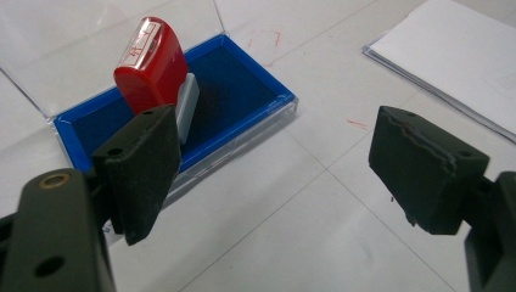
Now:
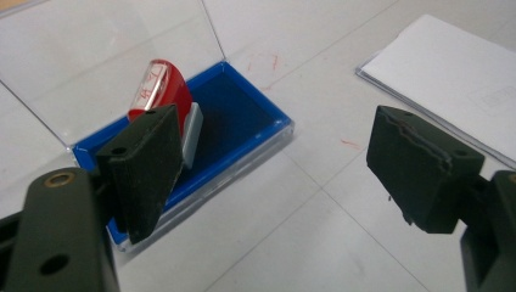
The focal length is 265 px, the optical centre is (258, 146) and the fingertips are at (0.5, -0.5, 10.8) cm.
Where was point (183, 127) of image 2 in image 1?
[177, 97]
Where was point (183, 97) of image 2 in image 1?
[177, 65]
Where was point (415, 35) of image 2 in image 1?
[425, 16]
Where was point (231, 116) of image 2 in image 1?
[230, 90]
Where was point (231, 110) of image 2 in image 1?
[230, 84]
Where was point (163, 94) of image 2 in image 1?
[155, 54]
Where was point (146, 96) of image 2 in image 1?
[136, 54]
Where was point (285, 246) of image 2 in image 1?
[286, 229]
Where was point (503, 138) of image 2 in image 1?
out of view
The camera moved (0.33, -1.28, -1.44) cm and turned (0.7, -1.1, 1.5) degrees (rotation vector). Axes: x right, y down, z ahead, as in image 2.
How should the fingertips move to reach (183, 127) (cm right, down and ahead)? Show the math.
Same point in image 1: (177, 97)
Lens distortion: small
Without the rotation = (177, 97) rotated by (-0.7, 1.1, -1.5) degrees = (181, 103)
Shift in y = 103 - 127 = -24 px
Pixels from centre = 103 - 146 = -43 px
Depth = (focal length * move down - pixels from centre * move ahead) / shift = (265 * (-1.28) - (-43) * (-1.44)) / (-24) = (-339.2 - 61.92) / (-24) = -401.12 / (-24) = 16.7 cm
Right of the camera = (x - centre x) * depth / focal length = (183 - 258) * 16.7 / 265 = -4.7 cm
Down from the camera = (y - centre y) * depth / focal length = (127 - 146) * 16.7 / 265 = -1.2 cm
From the fingertips = (right, down, depth) - fingertips = (-4.7, -1.2, 16.7) - (0.5, -0.5, 10.8) = (-5.2, -0.7, 5.9) cm
Would closing now pinch that exact spot? no
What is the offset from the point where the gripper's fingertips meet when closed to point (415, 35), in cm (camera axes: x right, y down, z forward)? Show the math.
Same point in image 1: (425, 16)
Lens distortion: small
Without the rotation = (425, 16) rotated by (-0.7, 1.1, -1.5) degrees = (428, 14)
Shift in y = 14 - 35 = -21 px
Pixels from centre = 14 - 146 = -132 px
Depth = (focal length * move down - pixels from centre * move ahead) / shift = (265 * (-1.28) - (-132) * (-1.44)) / (-21) = (-339.2 - 190.08) / (-21) = -529.28 / (-21) = 25.2 cm
Right of the camera ≈ 15.1 cm
Down from the camera ≈ -10.6 cm
From the fingertips = (right, down, depth) - fingertips = (15.1, -10.6, 25.2) - (0.5, -0.5, 10.8) = (14.6, -10.1, 14.4) cm
Would closing now pinch that exact spot? no
